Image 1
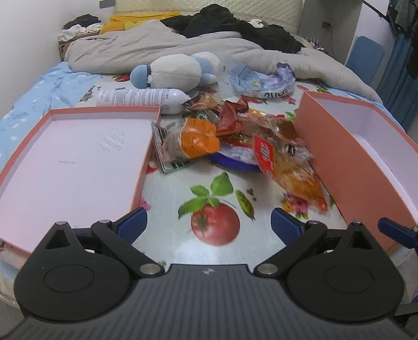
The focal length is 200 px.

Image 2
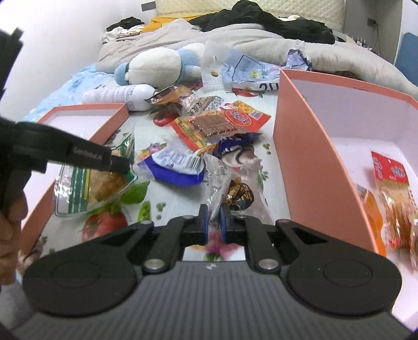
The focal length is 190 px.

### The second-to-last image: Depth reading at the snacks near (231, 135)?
It's roughly 36.5 centimeters from the lens.

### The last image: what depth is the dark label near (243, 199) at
The camera is 14.7 centimeters from the dark label near (243, 199).

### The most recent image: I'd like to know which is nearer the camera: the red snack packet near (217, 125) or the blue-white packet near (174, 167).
Pretty sure it's the blue-white packet.

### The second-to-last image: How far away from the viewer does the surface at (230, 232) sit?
I'd say 26.6 centimeters.

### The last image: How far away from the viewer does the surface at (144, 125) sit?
Close to 36.6 centimeters.

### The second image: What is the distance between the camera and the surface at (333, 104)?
The depth is 26.6 centimeters.

